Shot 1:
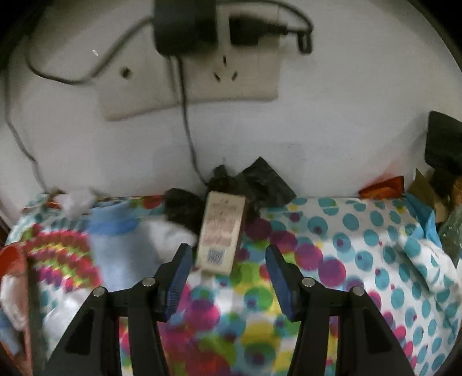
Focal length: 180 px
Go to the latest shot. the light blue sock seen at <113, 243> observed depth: 10 cm
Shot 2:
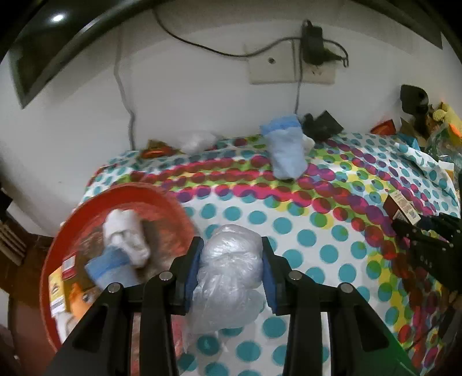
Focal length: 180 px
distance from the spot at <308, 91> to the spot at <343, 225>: 26 cm
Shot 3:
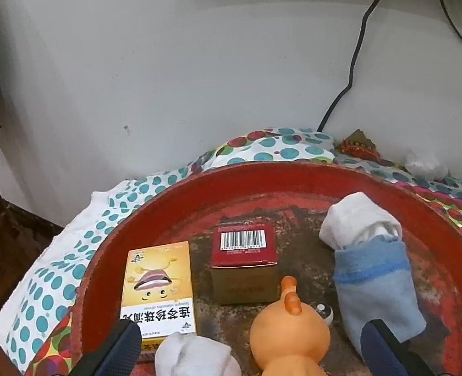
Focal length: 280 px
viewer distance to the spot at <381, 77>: 35 cm
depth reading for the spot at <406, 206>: 25 cm
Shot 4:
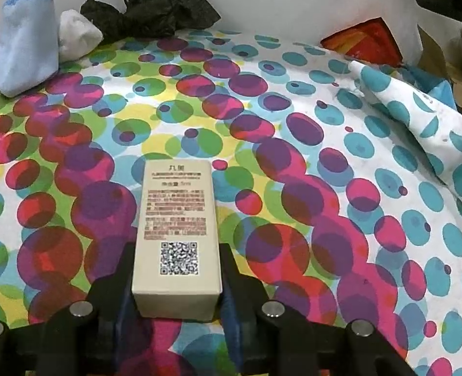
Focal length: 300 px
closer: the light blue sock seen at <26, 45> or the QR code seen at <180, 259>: The QR code
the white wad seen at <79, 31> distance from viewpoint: 19 cm
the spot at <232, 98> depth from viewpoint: 20 cm
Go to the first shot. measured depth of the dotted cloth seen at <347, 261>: 14 cm
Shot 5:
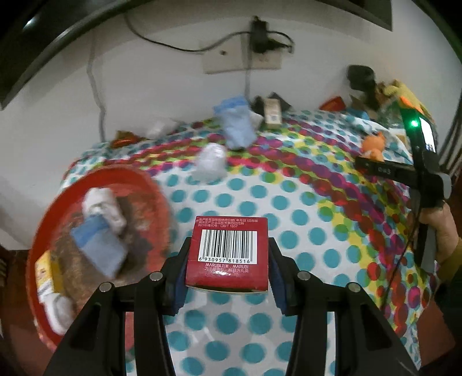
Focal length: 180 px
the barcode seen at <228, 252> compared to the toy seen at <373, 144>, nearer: The barcode
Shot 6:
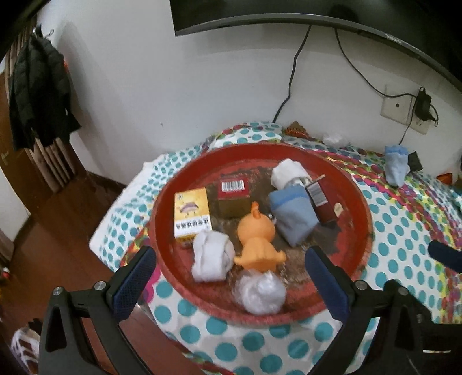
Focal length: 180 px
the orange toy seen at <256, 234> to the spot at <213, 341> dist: 14 cm
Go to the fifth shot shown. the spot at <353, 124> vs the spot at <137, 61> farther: The spot at <353, 124>
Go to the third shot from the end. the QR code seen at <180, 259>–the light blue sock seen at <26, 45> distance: 20 cm
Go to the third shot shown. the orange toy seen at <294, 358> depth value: 12 cm
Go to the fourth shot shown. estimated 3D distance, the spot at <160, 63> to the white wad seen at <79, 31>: 7 cm
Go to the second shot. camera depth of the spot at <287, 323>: 14 cm
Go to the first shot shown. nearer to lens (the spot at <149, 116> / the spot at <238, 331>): The spot at <238, 331>
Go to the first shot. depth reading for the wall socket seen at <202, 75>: 11 cm
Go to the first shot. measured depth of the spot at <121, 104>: 13 cm
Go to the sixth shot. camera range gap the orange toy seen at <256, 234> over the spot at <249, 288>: 5 cm
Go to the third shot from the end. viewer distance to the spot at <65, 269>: 12 cm
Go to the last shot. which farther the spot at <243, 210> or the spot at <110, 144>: The spot at <110, 144>
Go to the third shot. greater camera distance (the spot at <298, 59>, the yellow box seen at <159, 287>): The spot at <298, 59>
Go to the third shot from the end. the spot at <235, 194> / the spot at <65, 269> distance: 9 cm
